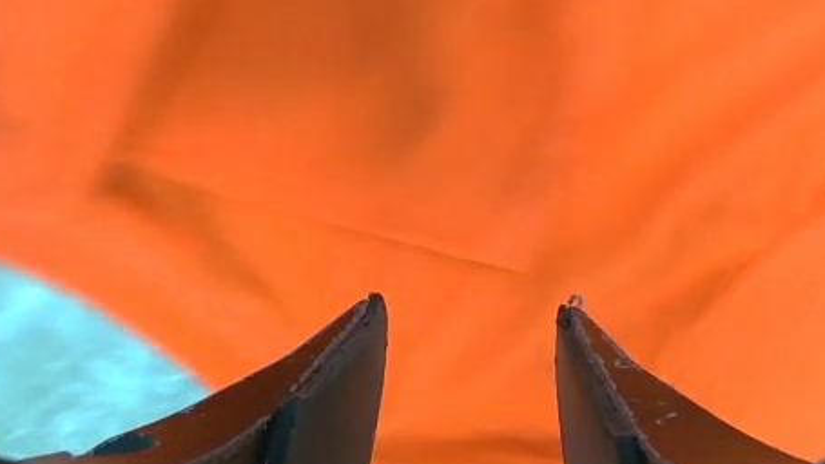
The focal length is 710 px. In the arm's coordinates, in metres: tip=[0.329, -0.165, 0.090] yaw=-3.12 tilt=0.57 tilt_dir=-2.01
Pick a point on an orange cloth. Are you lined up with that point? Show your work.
Orange cloth: at (463, 31)
Where the gripper would land: (409, 199)
Gap right in the image ~ 0.017 m
Gap up in the image ~ 0.050 m
Image right, in the arm's axes = (cos(yaw), sin(yaw)) = (cos(-3.12), sin(-3.12)) = (-1.000, -0.022)
Image up, in the arm's axes = (-sin(yaw), cos(yaw)) = (0.022, -1.000)
Move = gap right * image right + gap up * image up = 0.017 * (-1.000, -0.022) + 0.050 * (0.022, -1.000) = (-0.016, -0.050) m
Goal = tip + move = (0.329, -0.165) + (-0.016, -0.050) = (0.313, -0.215) m
Length of the move = sqrt((-0.016)**2 + (-0.050)**2) = 0.052 m
Lined up (within 0.02 m)? 0.052 >= 0.02, so no
